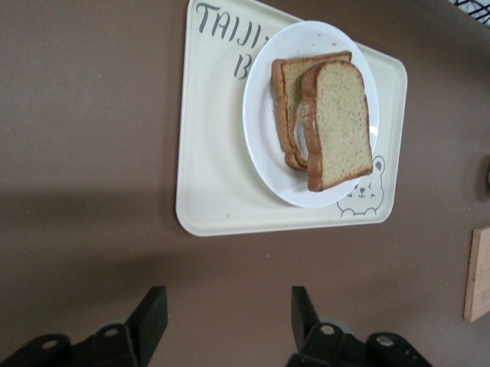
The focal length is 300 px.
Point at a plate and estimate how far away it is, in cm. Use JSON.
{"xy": [305, 38], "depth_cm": 35.4}
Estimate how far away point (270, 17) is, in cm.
35.0
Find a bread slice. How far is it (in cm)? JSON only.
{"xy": [335, 114], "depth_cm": 33.7}
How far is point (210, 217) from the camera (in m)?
0.341
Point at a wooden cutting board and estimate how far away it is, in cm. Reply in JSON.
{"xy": [477, 306], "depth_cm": 75.1}
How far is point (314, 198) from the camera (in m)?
0.407
